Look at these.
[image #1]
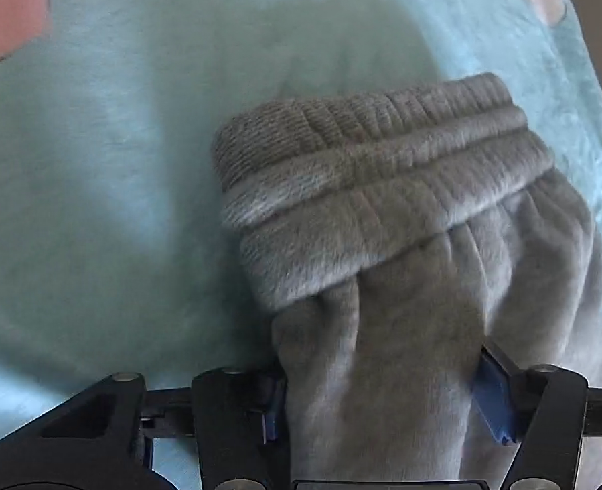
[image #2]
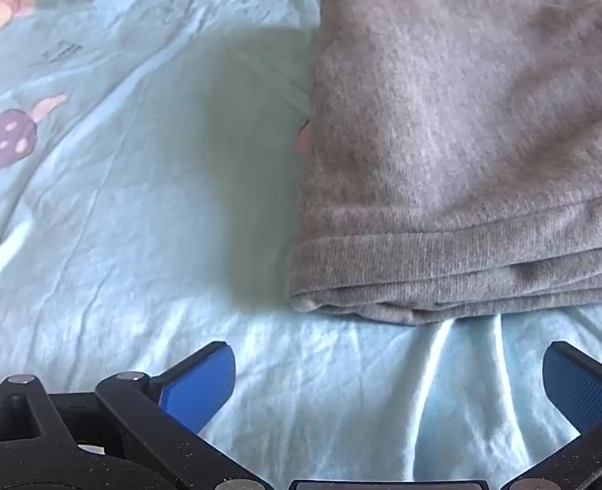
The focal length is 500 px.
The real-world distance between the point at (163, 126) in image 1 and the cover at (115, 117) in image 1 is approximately 1.5 cm.
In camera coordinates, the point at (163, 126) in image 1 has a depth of 14.0 cm.
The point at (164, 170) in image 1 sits 13.7 cm from the camera.
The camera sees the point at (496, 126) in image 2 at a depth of 20.6 cm.
